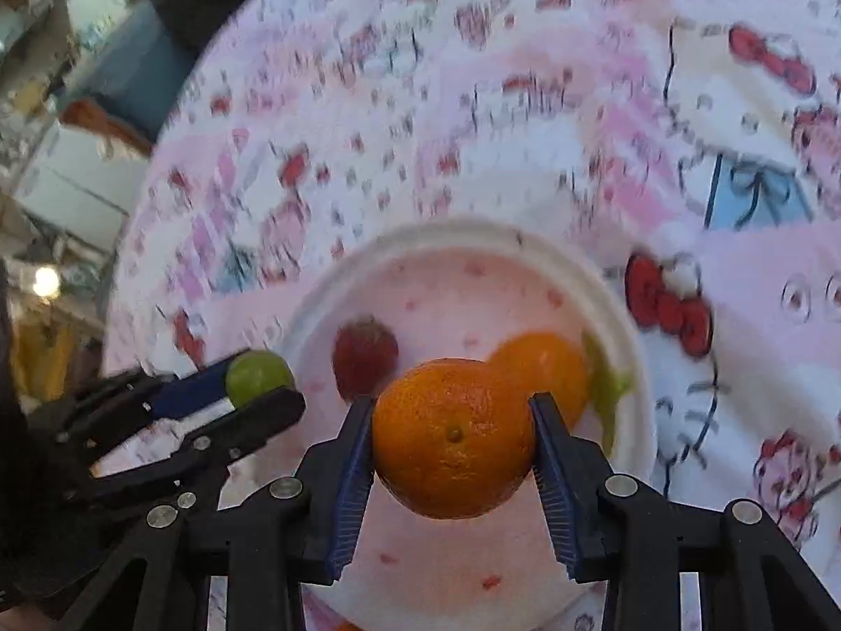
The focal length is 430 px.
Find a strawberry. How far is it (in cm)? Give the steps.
Position in the image: (367, 350)
Opposite edges: (332, 366), (398, 349)
Apparent span = √((398 − 332)² + (366 − 349)²) = 68 px
True span ≈ 3.4 cm
Depth = focal length × true span / apparent span = 430 × 3.4 / 68 = 21.5 cm
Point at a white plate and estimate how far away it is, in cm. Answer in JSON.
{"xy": [453, 287], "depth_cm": 21.6}
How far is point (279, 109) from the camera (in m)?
0.342
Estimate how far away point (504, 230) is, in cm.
19.3
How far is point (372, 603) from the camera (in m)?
0.158
